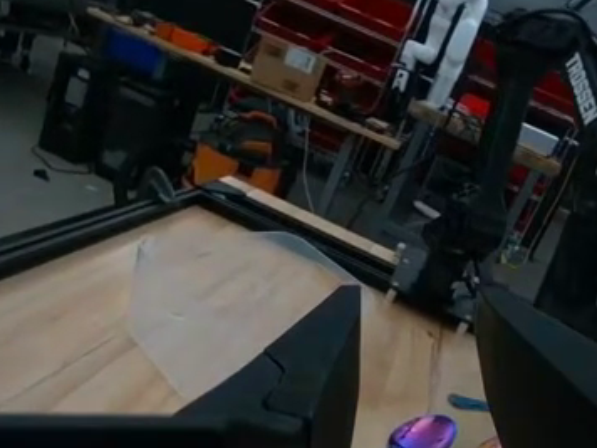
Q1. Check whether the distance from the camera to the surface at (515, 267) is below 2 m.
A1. No

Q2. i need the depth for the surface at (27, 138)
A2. 3.02 m

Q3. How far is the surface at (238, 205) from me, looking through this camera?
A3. 0.82 m

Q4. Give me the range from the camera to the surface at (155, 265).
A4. 0.61 m

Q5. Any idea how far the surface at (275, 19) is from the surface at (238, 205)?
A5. 3.09 m

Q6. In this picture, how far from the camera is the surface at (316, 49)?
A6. 3.45 m

